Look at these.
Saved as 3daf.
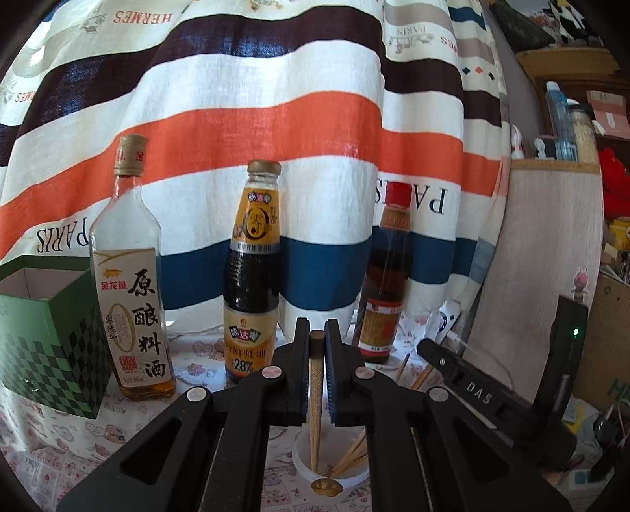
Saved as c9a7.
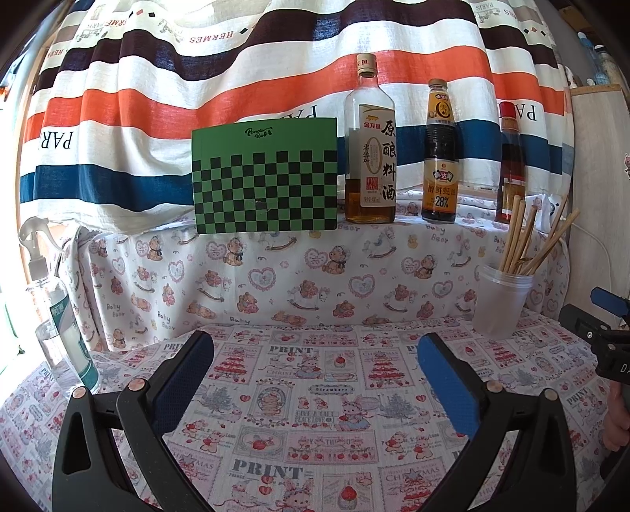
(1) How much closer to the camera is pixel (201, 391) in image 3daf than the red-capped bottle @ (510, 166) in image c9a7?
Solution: 25.8 centimetres
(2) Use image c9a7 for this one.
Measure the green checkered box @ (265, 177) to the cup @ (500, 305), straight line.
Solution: 35.0 centimetres
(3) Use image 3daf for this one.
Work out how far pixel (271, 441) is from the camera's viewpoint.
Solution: 23.3 centimetres
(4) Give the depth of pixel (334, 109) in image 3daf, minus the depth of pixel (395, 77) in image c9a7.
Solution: -10.4 centimetres
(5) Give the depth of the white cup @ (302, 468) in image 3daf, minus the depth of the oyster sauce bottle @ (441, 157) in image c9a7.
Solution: -12.2 centimetres
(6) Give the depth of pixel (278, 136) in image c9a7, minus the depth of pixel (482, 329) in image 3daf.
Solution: -7.8 centimetres
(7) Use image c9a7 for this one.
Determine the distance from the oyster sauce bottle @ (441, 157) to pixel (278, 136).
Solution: 24.7 centimetres
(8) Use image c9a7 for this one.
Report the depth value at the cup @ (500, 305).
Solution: 25.8 centimetres
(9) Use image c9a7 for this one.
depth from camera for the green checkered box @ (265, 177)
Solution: 25.8 centimetres
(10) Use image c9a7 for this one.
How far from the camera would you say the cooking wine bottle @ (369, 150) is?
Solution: 28.3 centimetres
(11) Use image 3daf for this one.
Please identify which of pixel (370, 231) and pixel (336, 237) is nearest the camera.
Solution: pixel (336, 237)
